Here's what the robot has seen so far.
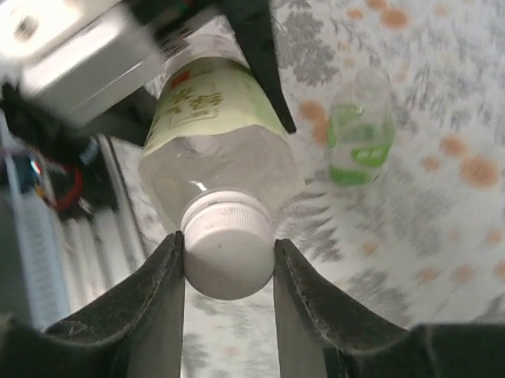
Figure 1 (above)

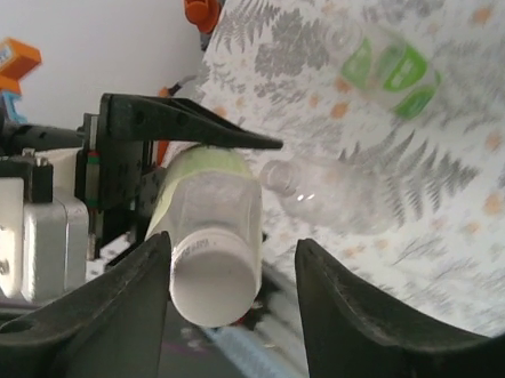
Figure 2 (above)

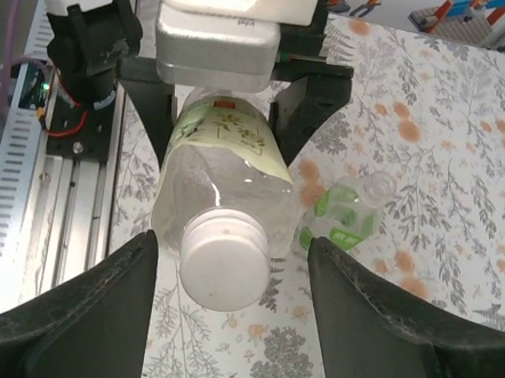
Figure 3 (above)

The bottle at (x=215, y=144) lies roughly 47mm from the fingertips.
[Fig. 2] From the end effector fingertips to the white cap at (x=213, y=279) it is 13mm.
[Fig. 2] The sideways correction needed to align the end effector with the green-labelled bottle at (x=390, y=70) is 133mm right.
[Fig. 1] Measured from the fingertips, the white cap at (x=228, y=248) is 12mm away.
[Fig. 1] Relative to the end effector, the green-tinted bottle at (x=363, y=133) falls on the right.
